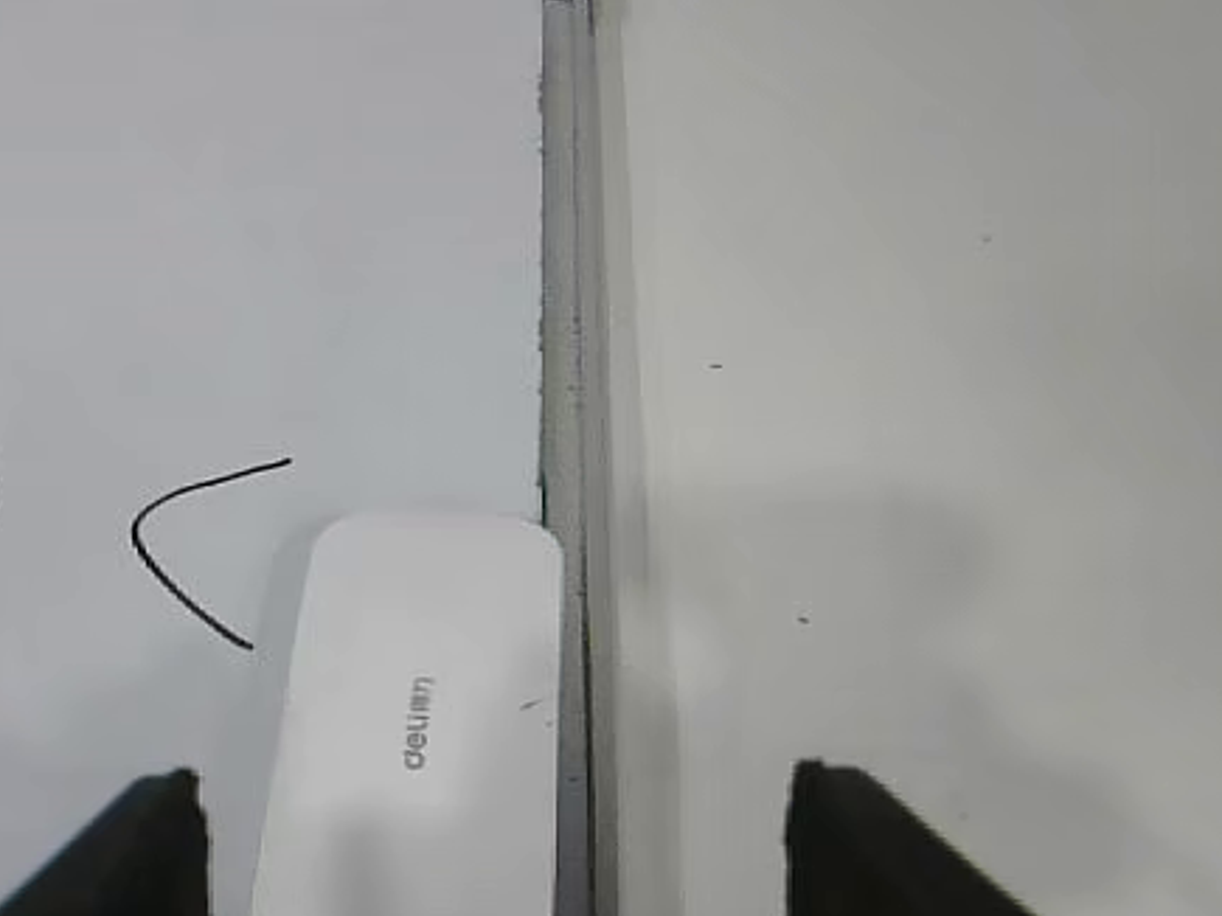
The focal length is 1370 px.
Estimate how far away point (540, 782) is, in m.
0.294
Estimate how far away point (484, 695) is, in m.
0.307
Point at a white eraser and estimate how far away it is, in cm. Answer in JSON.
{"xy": [417, 785], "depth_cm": 29.4}
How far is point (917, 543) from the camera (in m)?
0.380
